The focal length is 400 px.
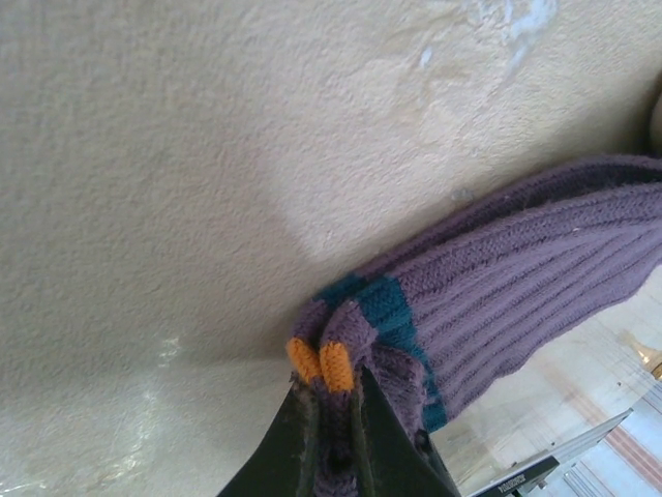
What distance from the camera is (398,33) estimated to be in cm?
6.0

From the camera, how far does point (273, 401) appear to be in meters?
0.106

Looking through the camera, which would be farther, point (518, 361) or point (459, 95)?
point (518, 361)

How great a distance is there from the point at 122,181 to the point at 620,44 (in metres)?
0.102

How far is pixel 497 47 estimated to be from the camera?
7.1 centimetres

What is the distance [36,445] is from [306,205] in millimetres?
69

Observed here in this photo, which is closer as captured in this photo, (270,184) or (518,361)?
(270,184)

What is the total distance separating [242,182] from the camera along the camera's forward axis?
0.063 m

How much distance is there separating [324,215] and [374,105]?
0.022 meters

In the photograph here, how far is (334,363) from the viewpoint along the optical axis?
0.079m

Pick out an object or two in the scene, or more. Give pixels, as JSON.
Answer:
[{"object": "teal band", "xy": [388, 302]}]

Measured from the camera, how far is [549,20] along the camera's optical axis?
0.072 metres

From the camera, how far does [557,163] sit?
0.101m

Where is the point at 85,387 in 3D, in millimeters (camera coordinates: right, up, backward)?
(-44, -26, -73)

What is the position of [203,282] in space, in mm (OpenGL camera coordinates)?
(-22, -6, -71)

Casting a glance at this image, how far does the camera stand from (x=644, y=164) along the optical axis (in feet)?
0.333

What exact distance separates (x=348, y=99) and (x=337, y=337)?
46mm

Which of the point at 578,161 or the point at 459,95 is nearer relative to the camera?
the point at 459,95
